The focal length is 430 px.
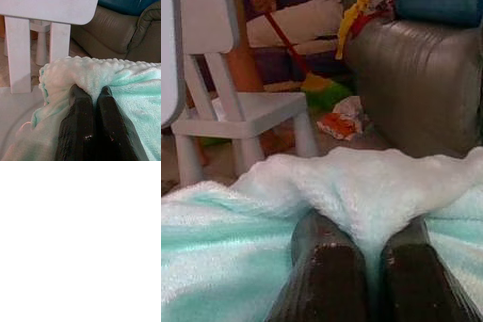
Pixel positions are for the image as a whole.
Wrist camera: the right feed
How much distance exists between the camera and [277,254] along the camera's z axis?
0.101 meters

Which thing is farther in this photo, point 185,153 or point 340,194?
point 185,153

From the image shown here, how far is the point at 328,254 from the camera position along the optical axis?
0.236ft

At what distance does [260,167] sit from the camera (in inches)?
4.61

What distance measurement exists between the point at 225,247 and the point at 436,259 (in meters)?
0.055

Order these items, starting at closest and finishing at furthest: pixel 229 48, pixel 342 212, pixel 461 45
1. pixel 342 212
2. pixel 461 45
3. pixel 229 48

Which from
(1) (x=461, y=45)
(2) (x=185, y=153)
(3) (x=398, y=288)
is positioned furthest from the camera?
(2) (x=185, y=153)

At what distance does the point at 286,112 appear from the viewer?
1.179 meters

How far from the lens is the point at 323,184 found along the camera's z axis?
0.098 metres

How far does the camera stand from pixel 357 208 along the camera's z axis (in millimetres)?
86

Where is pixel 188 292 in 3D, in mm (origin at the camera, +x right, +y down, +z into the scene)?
(-31, 31, 98)

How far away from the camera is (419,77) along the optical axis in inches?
37.47

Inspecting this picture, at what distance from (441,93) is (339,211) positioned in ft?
2.670

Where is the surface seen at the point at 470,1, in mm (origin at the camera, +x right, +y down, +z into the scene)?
(283, -301, 841)

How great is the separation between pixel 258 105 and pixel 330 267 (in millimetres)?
1144

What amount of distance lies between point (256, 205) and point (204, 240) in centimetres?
1.7

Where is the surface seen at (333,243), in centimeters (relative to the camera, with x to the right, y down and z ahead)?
(0.2, 1.4, 7.4)

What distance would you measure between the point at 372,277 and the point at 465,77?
2.477 ft

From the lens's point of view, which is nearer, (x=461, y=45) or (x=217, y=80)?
(x=461, y=45)

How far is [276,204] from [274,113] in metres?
1.044

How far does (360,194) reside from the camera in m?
0.091

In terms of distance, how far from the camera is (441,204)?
0.110m

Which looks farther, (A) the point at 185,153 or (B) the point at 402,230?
(A) the point at 185,153
